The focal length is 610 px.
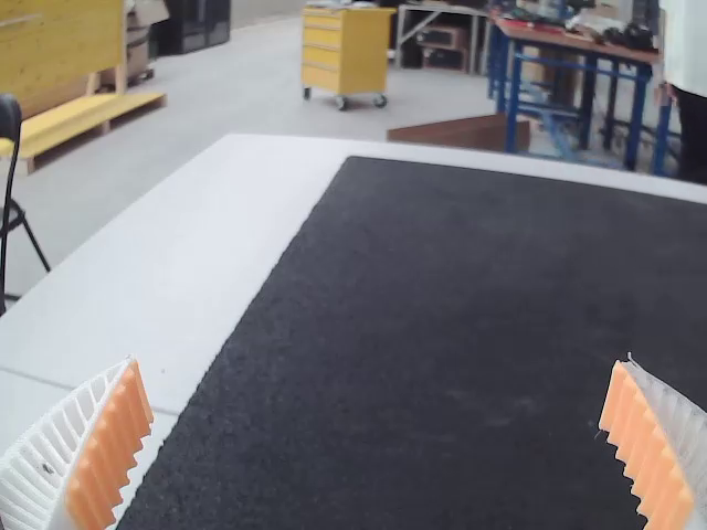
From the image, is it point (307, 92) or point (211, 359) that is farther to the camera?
point (307, 92)

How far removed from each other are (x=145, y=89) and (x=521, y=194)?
19.735 ft

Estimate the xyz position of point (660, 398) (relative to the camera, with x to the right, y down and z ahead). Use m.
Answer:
(0.057, 0.025, 0.110)

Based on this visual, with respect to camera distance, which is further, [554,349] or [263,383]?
[554,349]

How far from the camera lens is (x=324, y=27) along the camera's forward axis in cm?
498.3

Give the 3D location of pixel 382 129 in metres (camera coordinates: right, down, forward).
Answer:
(0.013, -1.115, 4.550)

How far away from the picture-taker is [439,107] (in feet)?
17.93

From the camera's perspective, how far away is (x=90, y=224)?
2.77m

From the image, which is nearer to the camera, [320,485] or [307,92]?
[320,485]

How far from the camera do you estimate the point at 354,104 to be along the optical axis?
5330 millimetres

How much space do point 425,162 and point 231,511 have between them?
2.417ft

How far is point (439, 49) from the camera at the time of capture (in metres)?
7.79

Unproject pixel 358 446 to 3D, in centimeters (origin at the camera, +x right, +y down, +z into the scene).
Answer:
(-1.5, 11.1, 38.4)

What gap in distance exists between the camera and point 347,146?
1.04 meters

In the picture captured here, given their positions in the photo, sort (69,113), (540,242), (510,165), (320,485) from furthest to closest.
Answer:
(69,113) → (510,165) → (540,242) → (320,485)

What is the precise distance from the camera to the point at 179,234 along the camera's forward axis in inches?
26.83

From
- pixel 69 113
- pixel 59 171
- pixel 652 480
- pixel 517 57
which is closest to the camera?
pixel 652 480

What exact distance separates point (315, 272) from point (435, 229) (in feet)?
0.60

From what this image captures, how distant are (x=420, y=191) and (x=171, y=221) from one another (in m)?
0.34

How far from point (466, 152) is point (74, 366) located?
78.7 centimetres

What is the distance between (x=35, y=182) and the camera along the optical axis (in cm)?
338.3

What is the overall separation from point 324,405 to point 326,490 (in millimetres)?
82

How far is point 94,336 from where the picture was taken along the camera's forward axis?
483mm
